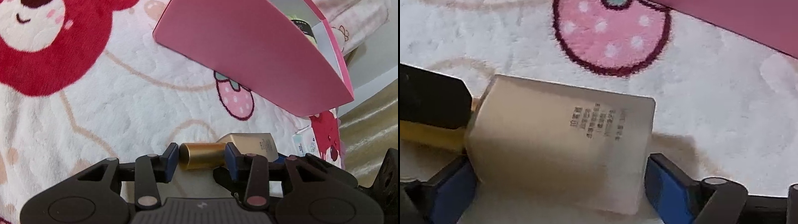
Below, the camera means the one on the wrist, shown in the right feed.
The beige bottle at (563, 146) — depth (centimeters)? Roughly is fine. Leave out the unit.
13
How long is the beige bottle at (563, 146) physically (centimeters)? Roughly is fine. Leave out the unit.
6
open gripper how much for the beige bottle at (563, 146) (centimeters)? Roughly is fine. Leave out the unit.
4
